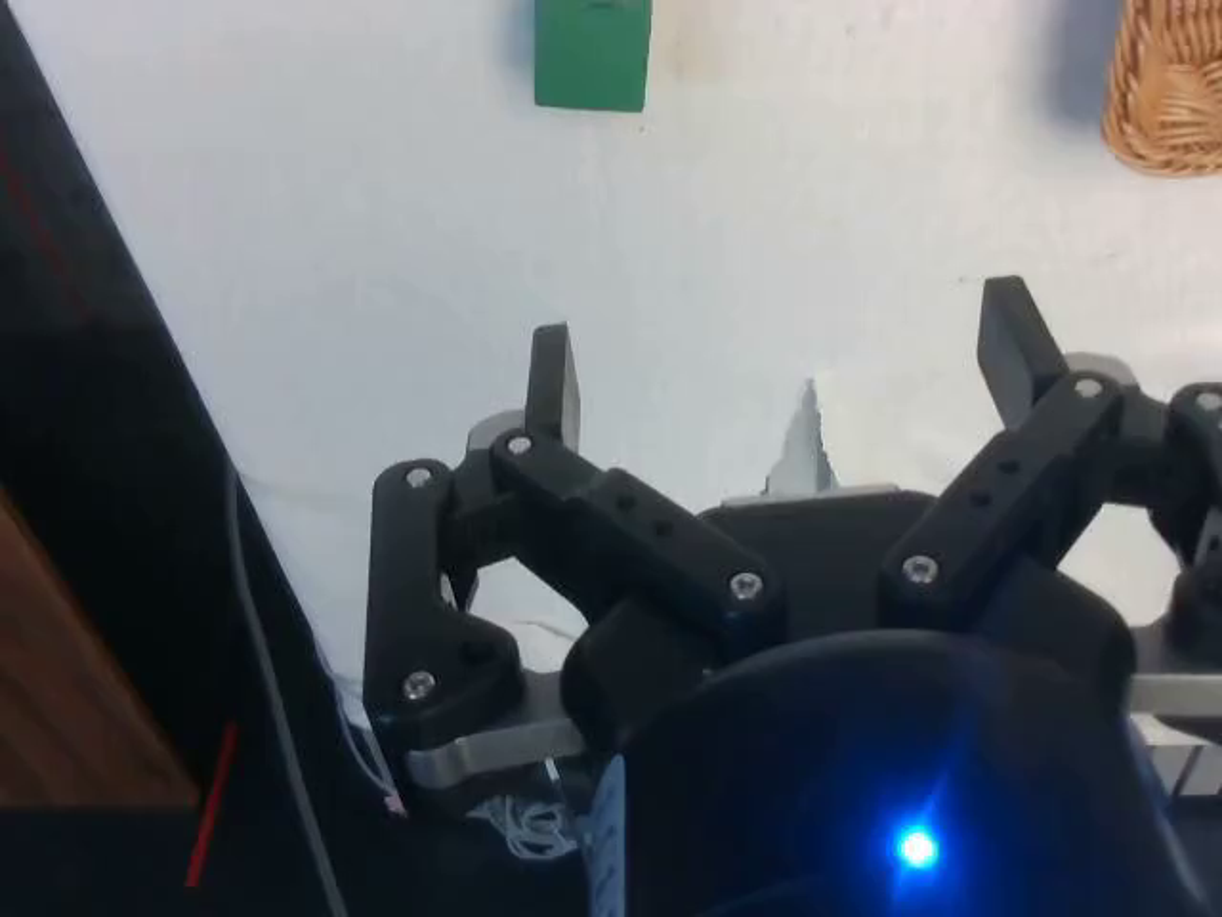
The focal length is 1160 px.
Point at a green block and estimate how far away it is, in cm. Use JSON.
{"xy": [590, 56], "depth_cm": 50.2}
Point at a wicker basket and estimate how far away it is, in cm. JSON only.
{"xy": [1165, 117], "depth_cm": 52.5}
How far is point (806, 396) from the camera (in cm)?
70.6
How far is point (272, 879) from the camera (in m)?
1.178
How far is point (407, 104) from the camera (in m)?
0.574
